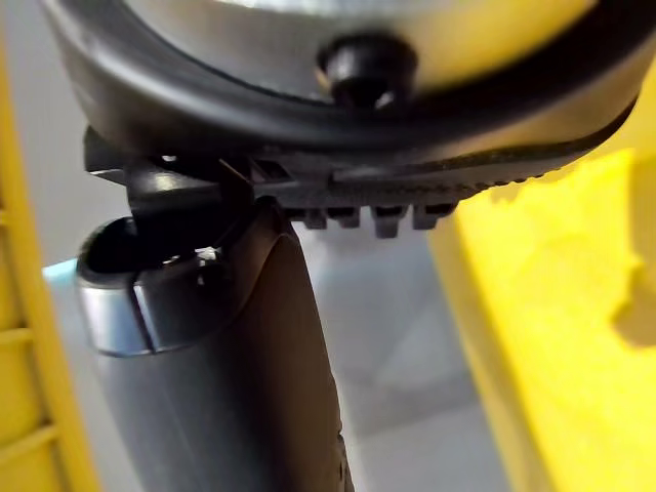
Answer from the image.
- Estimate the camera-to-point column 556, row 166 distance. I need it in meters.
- 0.067 meters
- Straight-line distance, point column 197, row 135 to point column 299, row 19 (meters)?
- 0.026 meters
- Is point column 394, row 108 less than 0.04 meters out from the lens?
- no
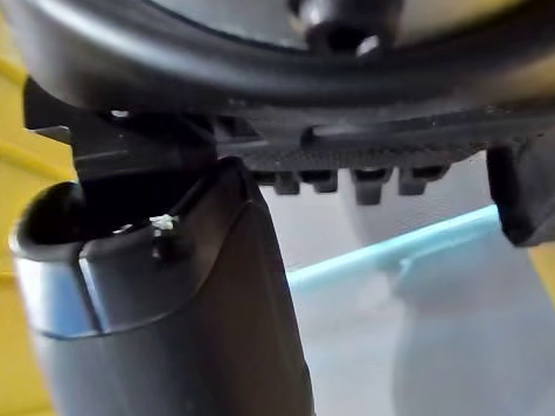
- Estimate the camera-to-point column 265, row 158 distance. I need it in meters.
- 0.085 meters
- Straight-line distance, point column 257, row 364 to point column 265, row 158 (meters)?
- 0.046 meters
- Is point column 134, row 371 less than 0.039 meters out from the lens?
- no
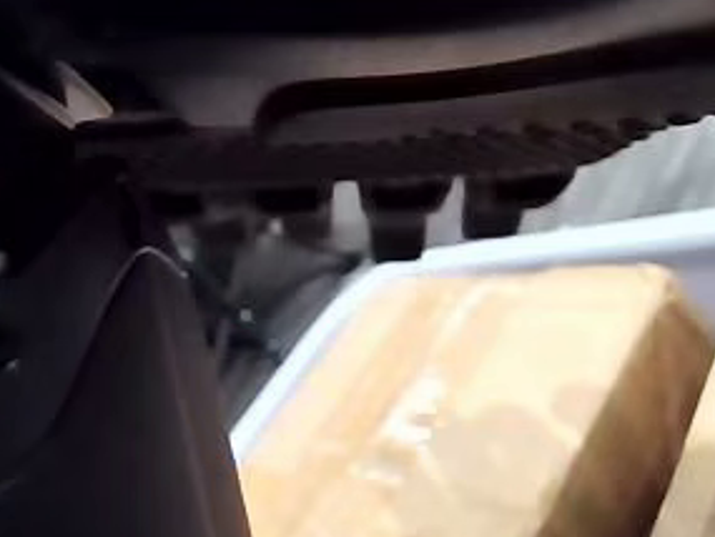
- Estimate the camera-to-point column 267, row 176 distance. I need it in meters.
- 0.071 meters
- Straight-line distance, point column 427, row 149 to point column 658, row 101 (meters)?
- 0.020 meters
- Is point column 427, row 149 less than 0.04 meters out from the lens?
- no
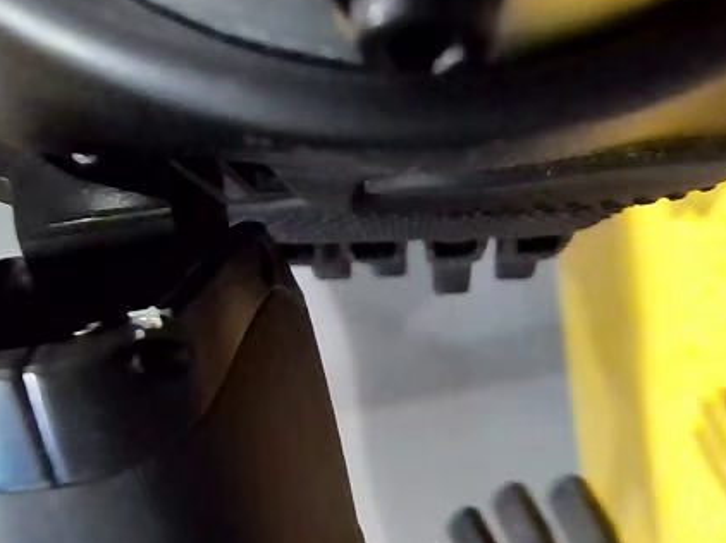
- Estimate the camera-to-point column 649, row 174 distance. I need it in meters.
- 0.065 meters
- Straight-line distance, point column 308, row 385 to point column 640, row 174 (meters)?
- 0.052 meters
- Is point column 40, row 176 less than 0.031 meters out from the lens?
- no
